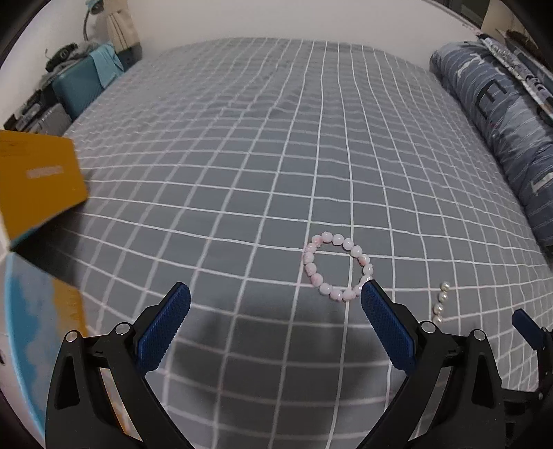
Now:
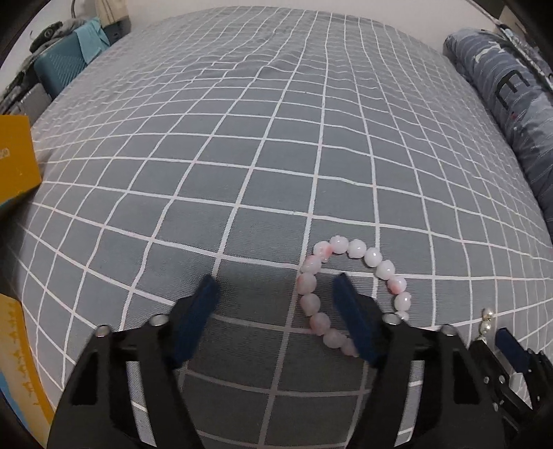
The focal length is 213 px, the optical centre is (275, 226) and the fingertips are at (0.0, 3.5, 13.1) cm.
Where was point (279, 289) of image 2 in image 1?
[292, 263]
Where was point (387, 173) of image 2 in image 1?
[362, 192]
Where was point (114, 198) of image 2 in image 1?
[173, 211]
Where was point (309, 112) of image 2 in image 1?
[308, 149]
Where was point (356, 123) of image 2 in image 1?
[343, 155]
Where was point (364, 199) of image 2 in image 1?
[344, 210]
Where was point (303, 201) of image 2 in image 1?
[305, 213]
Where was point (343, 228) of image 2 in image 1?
[330, 228]
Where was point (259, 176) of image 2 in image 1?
[276, 198]
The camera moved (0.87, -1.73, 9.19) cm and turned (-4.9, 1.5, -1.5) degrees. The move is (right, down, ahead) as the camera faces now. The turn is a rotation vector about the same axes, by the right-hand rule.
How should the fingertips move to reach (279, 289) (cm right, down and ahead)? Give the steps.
In image 1: (292, 263)
Lens distortion: small
Without the rotation = (292, 263) rotated by (4.9, -1.5, 1.5) degrees = (286, 245)
Shift in y = 245 - 289 = -44 px
Pixels from centre = 245 - 226 = 19 px
Depth = (focal length * move down - pixels from centre * move ahead) / shift = (213 * (-1.73) - 19 * 9.19) / (-44) = (-368.49 - 174.61) / (-44) = -543.1 / (-44) = 12.3 cm
Right of the camera: about 0.3 cm
Down from the camera: about 3.8 cm
Offset = (right, down, depth) - fingertips = (0.3, 3.8, 12.3) - (0.0, 3.5, 13.1) = (0.3, 0.3, -0.8) cm
Would closing now pinch that exact spot? yes
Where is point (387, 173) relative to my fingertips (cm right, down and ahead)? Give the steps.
In image 1: (362, 192)
Lens distortion: too large to triangulate
Depth by eye: about 16.7 cm
Right of the camera: about 10.1 cm
Down from the camera: about -4.7 cm
Offset = (right, down, depth) - fingertips = (10.1, -4.7, 16.7) - (0.0, 3.5, 13.1) = (10.1, -8.2, 3.6) cm
Would closing now pinch that exact spot? no
